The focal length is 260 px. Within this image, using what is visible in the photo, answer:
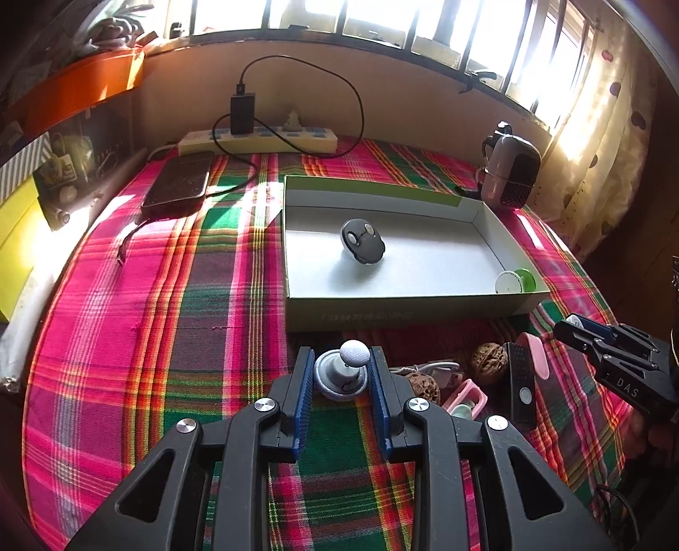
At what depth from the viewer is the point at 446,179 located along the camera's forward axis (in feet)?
1.344

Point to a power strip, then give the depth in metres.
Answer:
(259, 142), 0.339 metres

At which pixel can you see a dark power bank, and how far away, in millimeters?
(180,182), 241 millimeters

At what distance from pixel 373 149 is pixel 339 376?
445 millimetres

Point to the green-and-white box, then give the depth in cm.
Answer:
(408, 306), 16.0 cm

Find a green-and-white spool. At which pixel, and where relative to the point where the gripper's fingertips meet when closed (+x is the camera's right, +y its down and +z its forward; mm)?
(514,281), offset (157, -41, 66)

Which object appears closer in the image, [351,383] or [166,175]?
[351,383]

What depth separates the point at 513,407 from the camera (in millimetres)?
127

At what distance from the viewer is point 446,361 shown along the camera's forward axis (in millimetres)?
155

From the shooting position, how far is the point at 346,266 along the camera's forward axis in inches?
8.25

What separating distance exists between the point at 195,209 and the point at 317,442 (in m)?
0.239

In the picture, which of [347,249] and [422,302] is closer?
[422,302]

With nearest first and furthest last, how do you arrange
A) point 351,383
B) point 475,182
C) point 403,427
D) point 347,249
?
point 403,427 → point 351,383 → point 347,249 → point 475,182

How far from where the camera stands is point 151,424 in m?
0.105

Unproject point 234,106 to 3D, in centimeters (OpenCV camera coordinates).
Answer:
(-15.7, -27.4, 30.1)

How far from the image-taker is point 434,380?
0.474 feet

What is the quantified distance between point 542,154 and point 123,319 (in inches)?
38.66

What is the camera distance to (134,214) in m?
0.213

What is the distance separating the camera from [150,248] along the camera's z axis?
18.8 cm

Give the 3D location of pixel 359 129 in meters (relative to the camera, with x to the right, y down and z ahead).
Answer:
(0.041, -0.326, 0.464)

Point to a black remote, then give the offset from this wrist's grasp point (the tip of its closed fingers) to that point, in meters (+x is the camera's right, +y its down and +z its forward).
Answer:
(521, 374), offset (0.128, 0.026, 0.012)

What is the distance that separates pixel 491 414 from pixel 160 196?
35.8 cm
